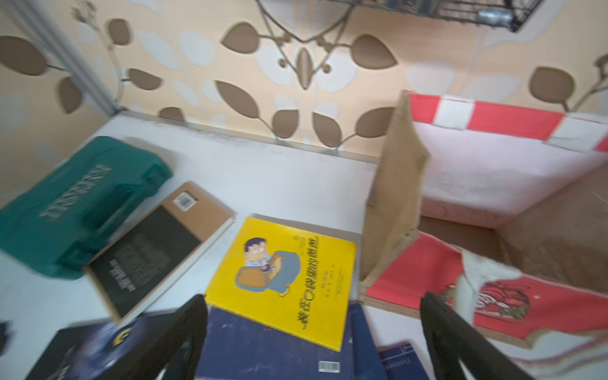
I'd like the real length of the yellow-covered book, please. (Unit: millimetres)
Taking its longest dimension, the yellow-covered book measures about 213 millimeters.
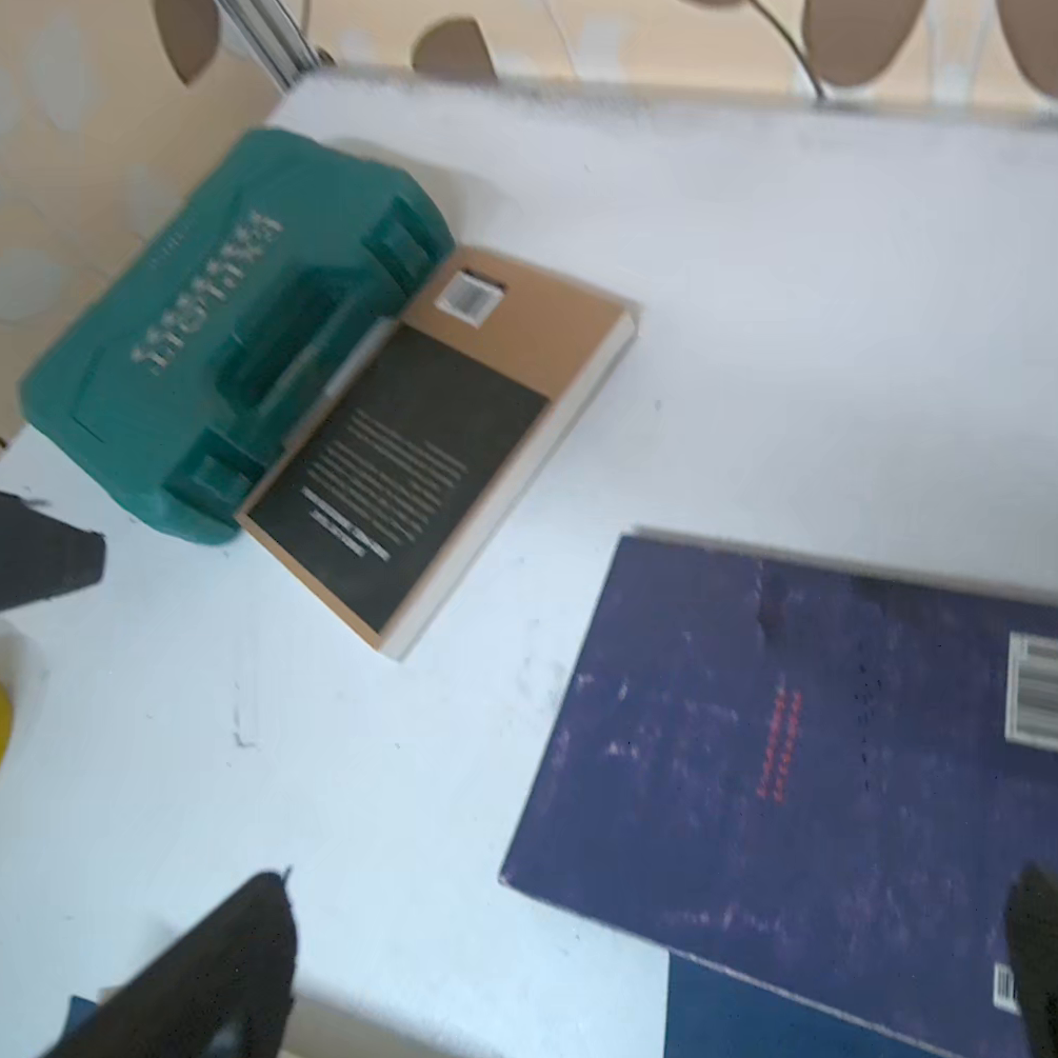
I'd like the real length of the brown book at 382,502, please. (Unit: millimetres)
Taking its longest dimension, the brown book at 382,502 measures about 218 millimeters.
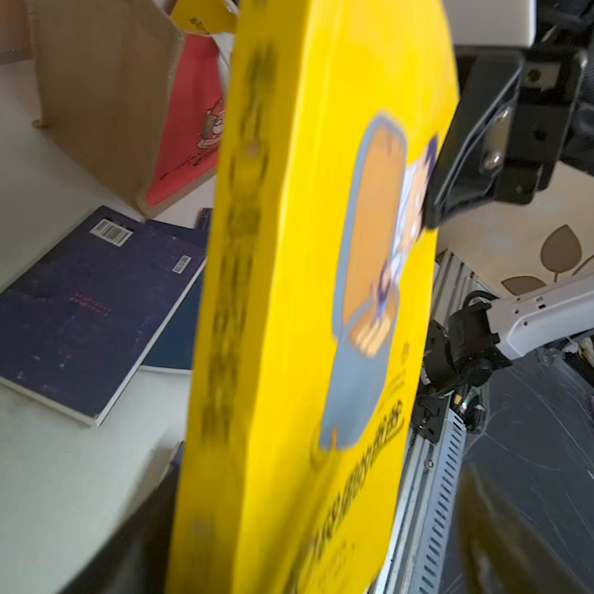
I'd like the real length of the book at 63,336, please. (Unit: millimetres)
Taking its longest dimension, the book at 63,336 measures about 213 millimeters.
